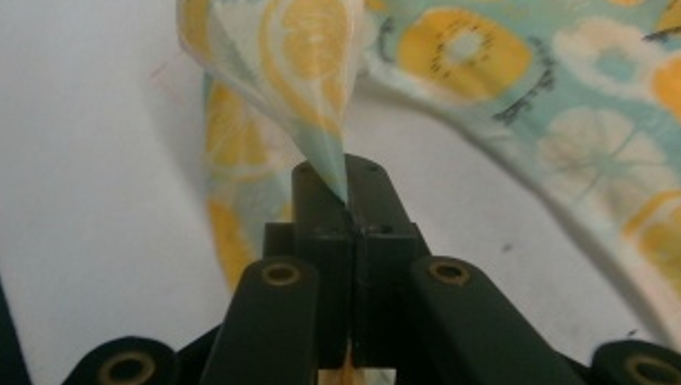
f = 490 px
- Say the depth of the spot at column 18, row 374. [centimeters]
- Depth: 15.8 cm.
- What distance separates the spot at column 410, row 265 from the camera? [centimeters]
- 7.7 cm.
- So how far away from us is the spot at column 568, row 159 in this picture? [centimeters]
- 16.5 cm or so.
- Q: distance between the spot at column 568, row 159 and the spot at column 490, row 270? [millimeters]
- About 44 mm apart.
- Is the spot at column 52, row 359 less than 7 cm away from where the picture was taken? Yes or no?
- No.
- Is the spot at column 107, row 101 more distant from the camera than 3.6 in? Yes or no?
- Yes.
